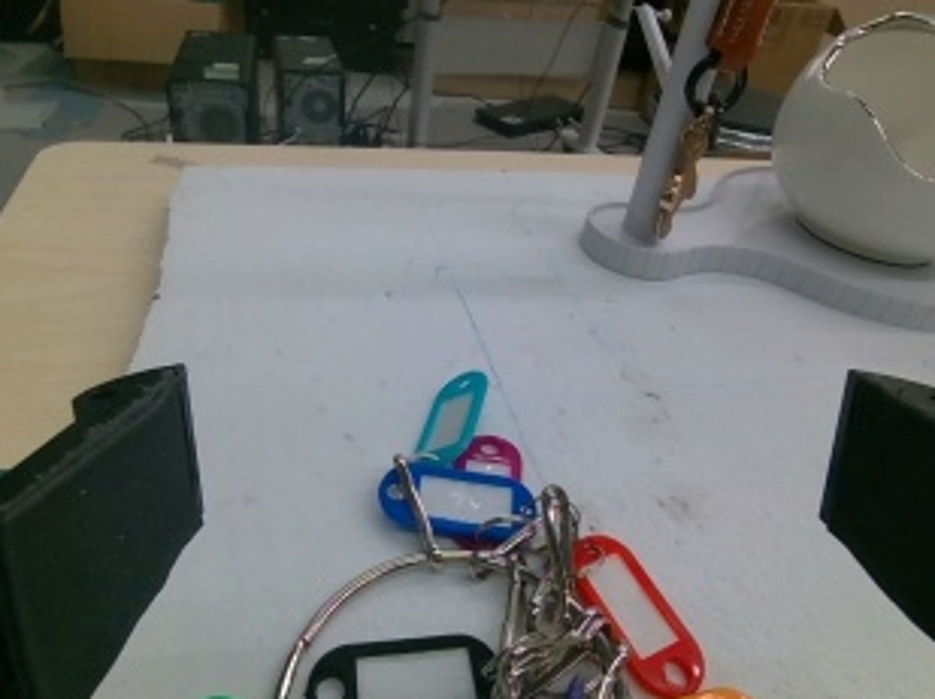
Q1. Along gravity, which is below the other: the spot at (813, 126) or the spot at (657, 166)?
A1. The spot at (657, 166).

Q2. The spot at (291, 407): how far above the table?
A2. Around 0.0 centimetres.

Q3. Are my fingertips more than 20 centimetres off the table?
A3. No.

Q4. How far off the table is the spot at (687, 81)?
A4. Around 9.2 centimetres.

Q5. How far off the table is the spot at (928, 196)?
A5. Around 6.2 centimetres.

